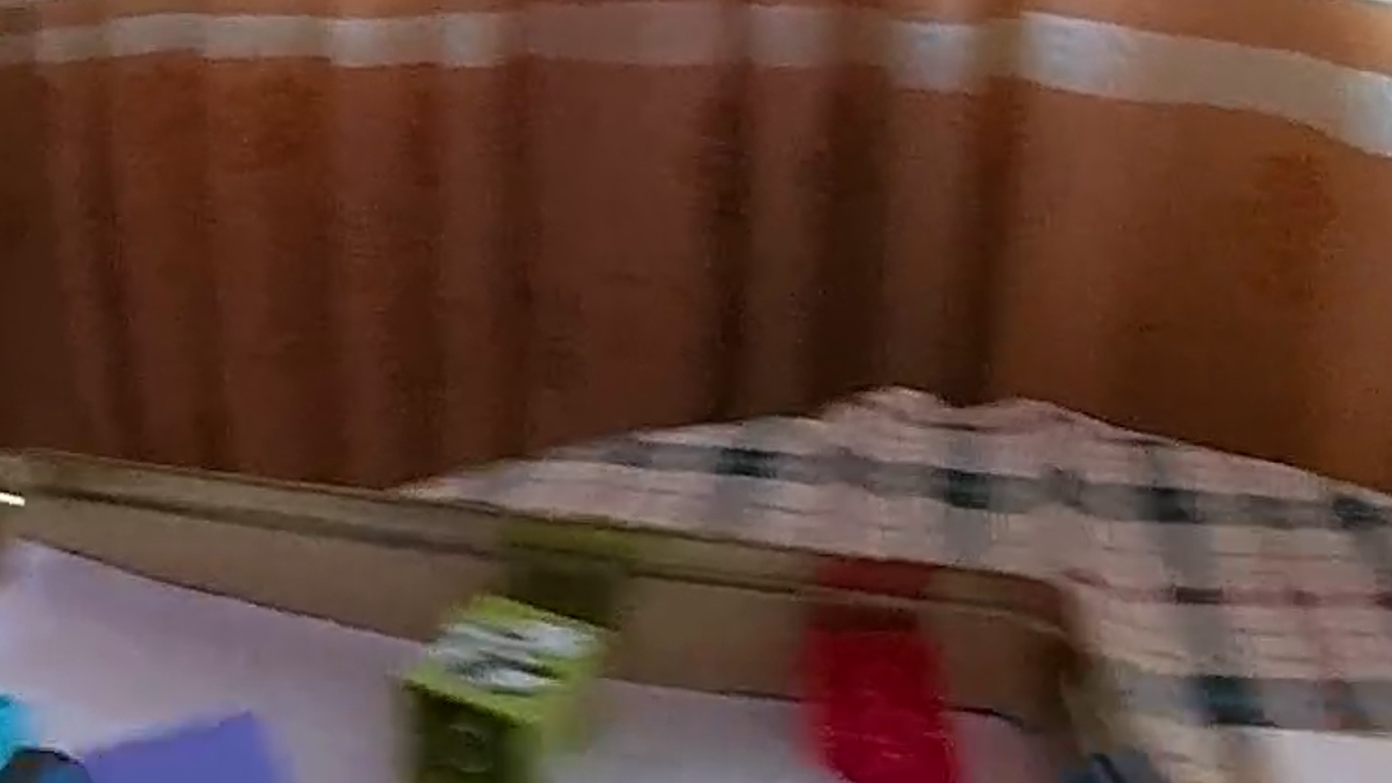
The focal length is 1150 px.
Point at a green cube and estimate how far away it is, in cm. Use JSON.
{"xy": [499, 692], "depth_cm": 23.5}
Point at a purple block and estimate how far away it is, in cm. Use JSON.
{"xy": [197, 776], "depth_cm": 19.6}
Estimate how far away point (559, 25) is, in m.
0.633
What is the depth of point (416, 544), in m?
0.288
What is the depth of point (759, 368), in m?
0.651
